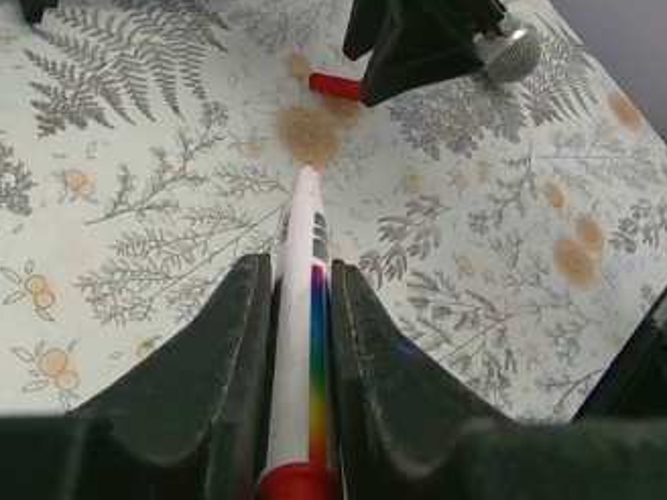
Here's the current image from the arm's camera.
Query: I'd like the distance from the camera to pixel (299, 157). I need it in inches.
Result: About 18.8 inches from the camera.
Query: From the camera, how far is pixel (415, 316)? I need it in inches.
Result: That's 18.6 inches.
Query: Please report the distance between the lens and pixel (564, 17). I need it in inches.
Result: Close to 30.9 inches.
Query: In terms of distance to the camera, which is greater: pixel (13, 70) or pixel (273, 484)?
Result: Pixel (13, 70), I'd say.
Query: Please report the distance between the lens and pixel (466, 289). I need it in inches.
Result: Looks like 19.9 inches.
Query: I want to know how far pixel (466, 289) is from pixel (13, 70). I need it in inches.
Result: Straight line: 11.5 inches.
Query: what is distance of pixel (322, 3) to the camera
I need it in inches.
Result: The camera is 21.9 inches from pixel (322, 3).
